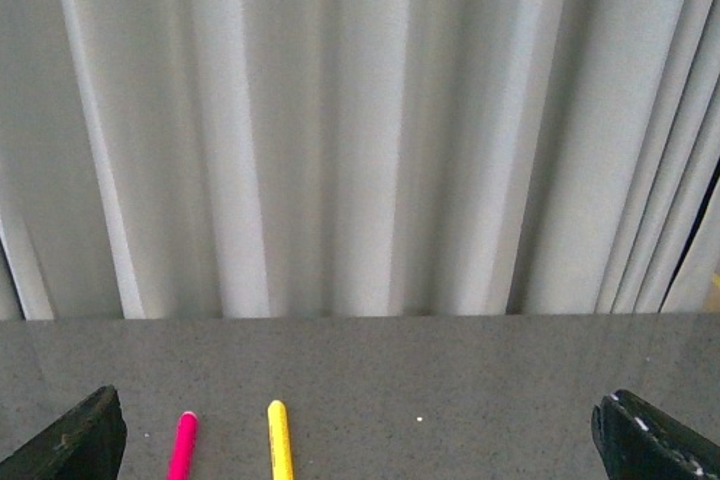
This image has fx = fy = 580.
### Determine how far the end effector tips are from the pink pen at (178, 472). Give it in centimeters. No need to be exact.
38 cm

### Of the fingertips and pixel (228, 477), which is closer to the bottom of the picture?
pixel (228, 477)

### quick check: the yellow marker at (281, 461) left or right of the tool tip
left

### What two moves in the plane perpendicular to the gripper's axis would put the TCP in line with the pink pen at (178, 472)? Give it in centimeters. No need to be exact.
left by 11 cm and down by 28 cm

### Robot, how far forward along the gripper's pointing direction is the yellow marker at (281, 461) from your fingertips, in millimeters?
248 mm

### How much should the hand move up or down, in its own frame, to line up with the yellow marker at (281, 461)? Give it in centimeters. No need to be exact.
down by 29 cm

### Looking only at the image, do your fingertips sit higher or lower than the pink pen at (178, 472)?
higher

